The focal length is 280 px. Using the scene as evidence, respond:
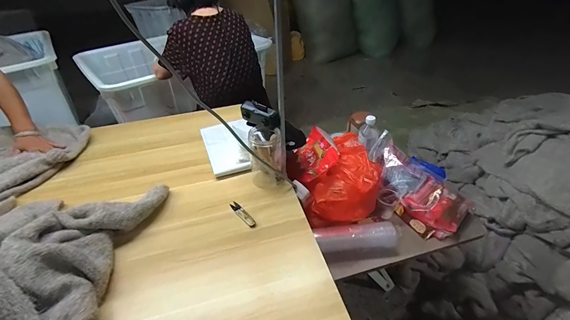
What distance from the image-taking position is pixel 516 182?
1155mm

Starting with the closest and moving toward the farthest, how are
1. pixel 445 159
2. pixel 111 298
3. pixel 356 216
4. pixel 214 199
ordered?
pixel 111 298 → pixel 214 199 → pixel 356 216 → pixel 445 159

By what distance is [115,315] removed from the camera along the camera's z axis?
0.511m

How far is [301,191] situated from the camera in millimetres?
780

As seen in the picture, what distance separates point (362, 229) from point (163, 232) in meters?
0.511

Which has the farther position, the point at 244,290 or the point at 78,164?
the point at 78,164

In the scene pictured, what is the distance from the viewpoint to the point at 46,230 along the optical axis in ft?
1.840

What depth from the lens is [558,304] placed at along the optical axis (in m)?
0.931

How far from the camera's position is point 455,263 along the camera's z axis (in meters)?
1.210

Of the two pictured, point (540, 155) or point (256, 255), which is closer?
point (256, 255)

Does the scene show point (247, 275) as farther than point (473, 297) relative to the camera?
No

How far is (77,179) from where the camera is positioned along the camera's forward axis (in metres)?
0.837

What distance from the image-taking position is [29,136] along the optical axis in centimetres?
92.8

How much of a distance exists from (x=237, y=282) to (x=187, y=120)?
0.709 m

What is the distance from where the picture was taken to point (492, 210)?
1.194m

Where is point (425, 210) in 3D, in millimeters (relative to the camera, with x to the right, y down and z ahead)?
(415, 148, 841)

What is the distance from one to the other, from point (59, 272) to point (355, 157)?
730 millimetres

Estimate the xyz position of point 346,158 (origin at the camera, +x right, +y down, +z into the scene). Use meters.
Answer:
(0.186, -0.005, 0.857)

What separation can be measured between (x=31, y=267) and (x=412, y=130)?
2205 millimetres

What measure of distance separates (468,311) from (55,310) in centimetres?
120.6

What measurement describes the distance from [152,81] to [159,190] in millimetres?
795

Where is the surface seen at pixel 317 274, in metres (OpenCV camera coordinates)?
(0.063, 0.225, 0.557)

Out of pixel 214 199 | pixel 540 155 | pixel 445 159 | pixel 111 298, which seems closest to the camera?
pixel 111 298
